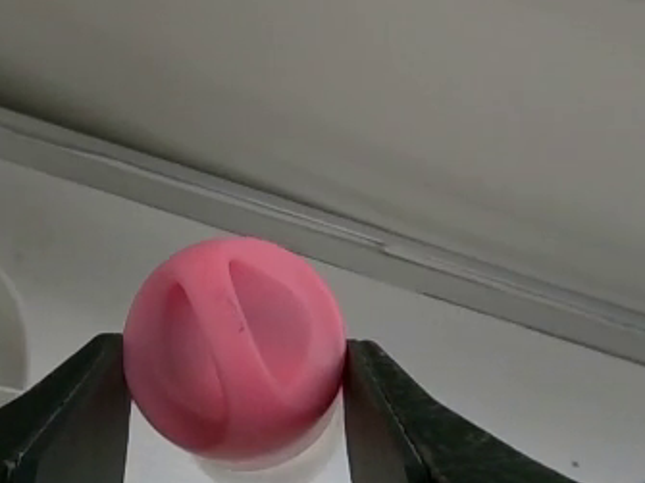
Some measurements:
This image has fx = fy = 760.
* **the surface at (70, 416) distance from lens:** 0.099 m.
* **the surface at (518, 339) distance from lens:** 0.538 m.
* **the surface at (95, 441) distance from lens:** 0.111 m.
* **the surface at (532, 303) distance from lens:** 0.561 m.
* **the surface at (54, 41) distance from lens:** 0.466 m.
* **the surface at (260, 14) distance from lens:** 0.402 m.
